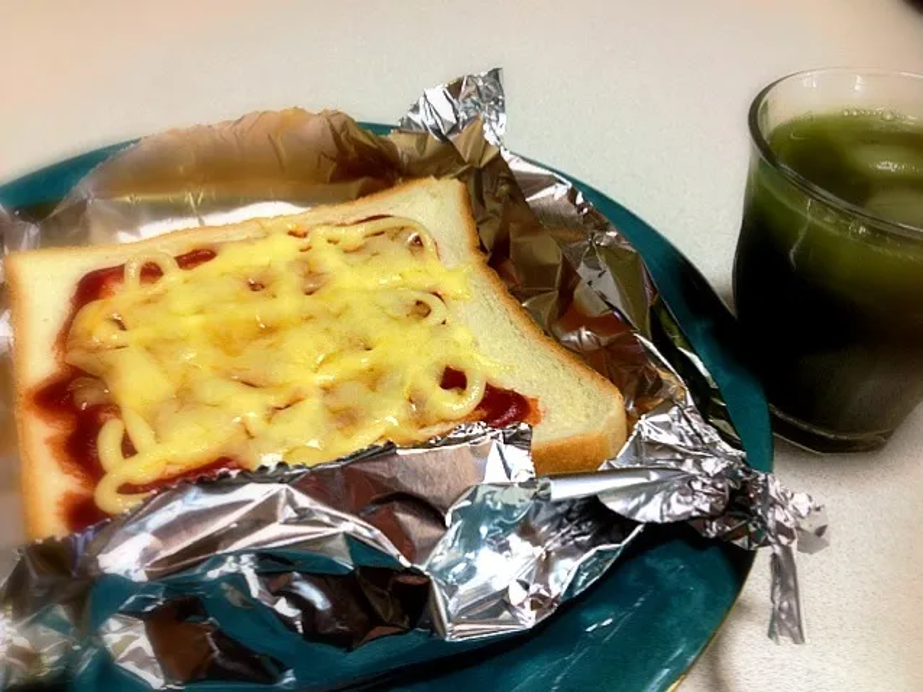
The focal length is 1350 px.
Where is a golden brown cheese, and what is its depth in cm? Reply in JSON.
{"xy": [278, 352], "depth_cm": 32.2}
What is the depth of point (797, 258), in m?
0.332
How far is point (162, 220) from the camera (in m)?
0.402
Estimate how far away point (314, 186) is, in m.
0.410
